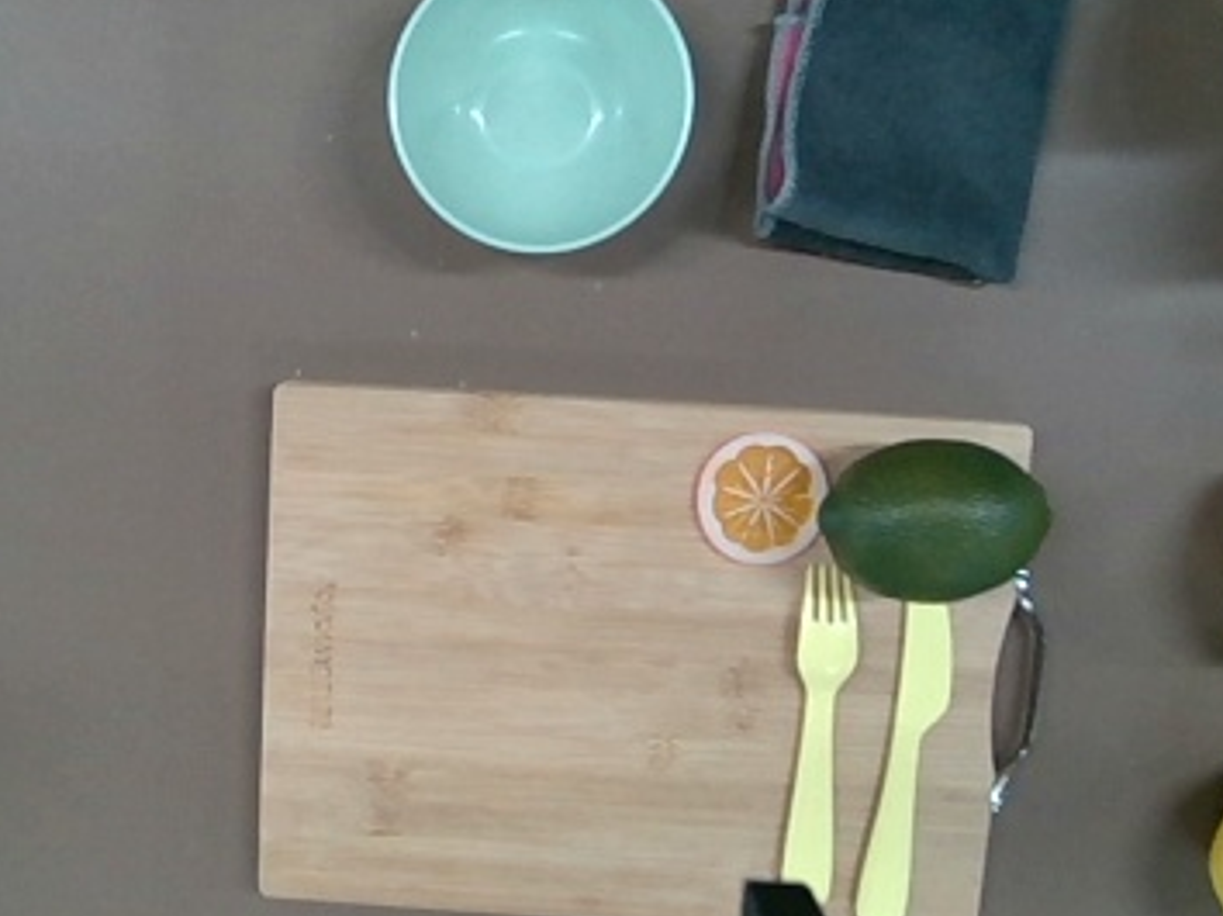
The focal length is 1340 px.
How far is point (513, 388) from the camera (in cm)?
59.5
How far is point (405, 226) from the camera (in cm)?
58.8
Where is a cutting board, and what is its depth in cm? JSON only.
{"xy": [526, 693], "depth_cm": 59.8}
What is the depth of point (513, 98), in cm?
56.6
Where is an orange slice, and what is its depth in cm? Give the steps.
Location: (758, 502)
Endpoints: (743, 563), (776, 432)
Span in pixels = √((776 − 743)² + (563 − 432)²) = 135 px
Actual span ≈ 5.9 cm
Distance from the camera = focal length × actual span / span in pixels = 1340 × 5.9 / 135 = 58.6 cm
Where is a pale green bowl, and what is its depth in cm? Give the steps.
Location: (544, 70)
Endpoints: (390, 119), (688, 77)
Span in pixels = √((688 − 390)² + (119 − 77)²) = 301 px
Actual span ≈ 12.0 cm
Distance from the camera = focal length × actual span / span in pixels = 1340 × 12.0 / 301 = 53.4 cm
